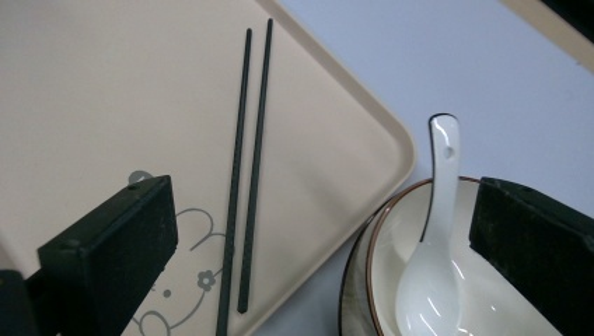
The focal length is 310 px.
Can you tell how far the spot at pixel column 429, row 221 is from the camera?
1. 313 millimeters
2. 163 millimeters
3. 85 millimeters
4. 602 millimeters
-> 2. 163 millimeters
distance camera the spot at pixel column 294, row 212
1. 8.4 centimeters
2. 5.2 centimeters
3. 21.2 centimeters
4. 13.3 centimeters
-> 3. 21.2 centimeters
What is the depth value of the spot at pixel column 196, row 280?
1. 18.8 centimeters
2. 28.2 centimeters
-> 1. 18.8 centimeters
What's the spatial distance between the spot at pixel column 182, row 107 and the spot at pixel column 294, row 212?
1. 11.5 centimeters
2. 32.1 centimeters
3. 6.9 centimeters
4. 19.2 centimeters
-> 1. 11.5 centimeters
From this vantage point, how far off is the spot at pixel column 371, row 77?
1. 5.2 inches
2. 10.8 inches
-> 2. 10.8 inches
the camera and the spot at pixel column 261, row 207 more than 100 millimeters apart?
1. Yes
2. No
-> 1. Yes
